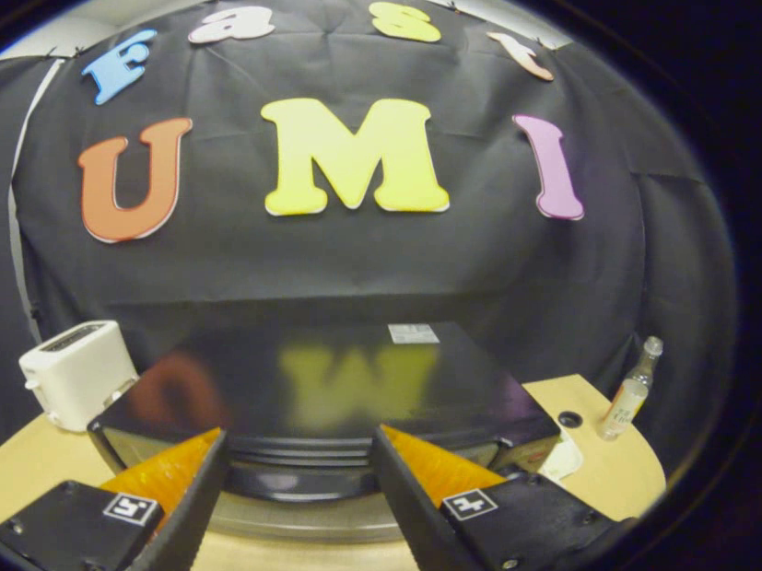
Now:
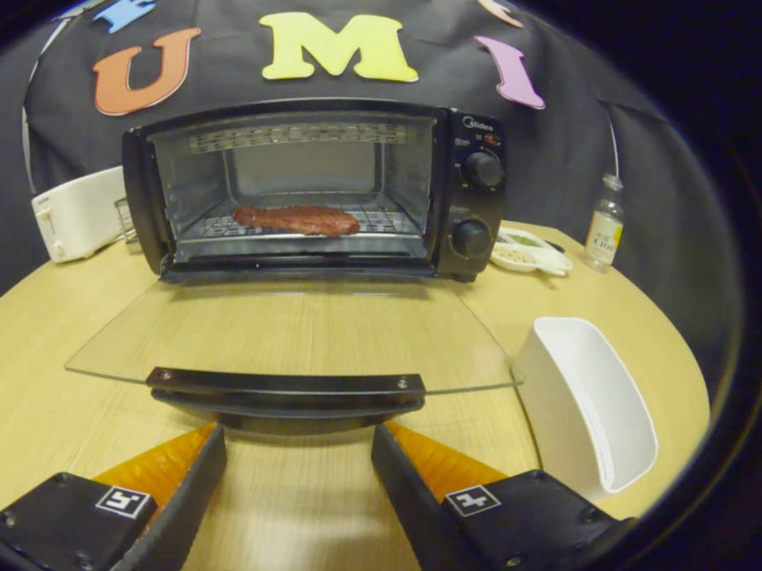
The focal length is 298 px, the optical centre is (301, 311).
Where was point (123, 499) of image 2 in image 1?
on the gripper
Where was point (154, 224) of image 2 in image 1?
hidden
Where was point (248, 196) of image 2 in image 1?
hidden
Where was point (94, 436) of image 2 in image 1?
out of view
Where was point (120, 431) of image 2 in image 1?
out of view
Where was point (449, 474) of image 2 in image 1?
on the gripper
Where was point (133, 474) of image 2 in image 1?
on the gripper
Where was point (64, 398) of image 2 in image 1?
out of view
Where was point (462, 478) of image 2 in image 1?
on the gripper
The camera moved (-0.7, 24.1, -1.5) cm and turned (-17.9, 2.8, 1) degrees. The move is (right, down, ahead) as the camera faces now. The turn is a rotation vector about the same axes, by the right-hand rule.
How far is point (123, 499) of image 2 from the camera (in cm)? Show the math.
Same point in image 1: it moves with the camera, so can't triangulate
Depth: about 5.9 cm
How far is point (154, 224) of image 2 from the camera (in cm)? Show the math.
Same point in image 1: hidden, so can't triangulate
Depth: about 25.9 cm
